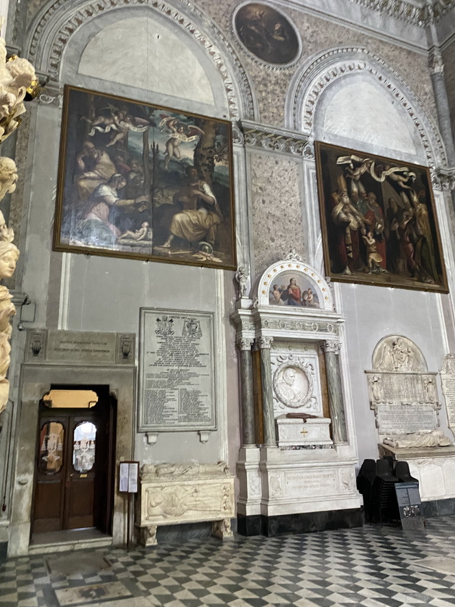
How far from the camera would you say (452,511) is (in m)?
9.44

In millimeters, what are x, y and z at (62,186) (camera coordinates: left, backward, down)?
(2745, -8434, -1947)

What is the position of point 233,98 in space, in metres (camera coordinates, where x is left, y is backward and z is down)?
(-0.11, -10.41, -4.21)

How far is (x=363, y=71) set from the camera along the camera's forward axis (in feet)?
39.8

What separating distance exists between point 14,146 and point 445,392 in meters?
9.43

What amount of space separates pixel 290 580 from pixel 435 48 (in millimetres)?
13130

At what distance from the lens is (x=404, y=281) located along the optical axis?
35.9ft

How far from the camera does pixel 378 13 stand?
1276 cm

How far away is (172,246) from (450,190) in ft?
24.4

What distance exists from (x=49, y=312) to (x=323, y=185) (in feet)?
20.1

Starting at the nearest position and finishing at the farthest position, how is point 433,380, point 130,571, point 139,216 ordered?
point 130,571, point 139,216, point 433,380

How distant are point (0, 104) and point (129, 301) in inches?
203

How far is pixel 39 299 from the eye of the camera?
7.80 meters

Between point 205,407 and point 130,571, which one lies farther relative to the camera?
point 205,407

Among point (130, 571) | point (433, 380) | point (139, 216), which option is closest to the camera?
point (130, 571)

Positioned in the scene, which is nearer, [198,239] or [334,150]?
[198,239]

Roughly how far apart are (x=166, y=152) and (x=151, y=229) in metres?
1.61

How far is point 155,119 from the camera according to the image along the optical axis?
9521 millimetres

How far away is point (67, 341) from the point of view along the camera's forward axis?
7.75 meters

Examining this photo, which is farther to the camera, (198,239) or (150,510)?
(198,239)

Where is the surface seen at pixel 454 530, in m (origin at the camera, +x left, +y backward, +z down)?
(-3.53, -7.93, 3.53)

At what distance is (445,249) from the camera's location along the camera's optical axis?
11841 millimetres

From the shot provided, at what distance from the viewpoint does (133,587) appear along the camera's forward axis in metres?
5.26
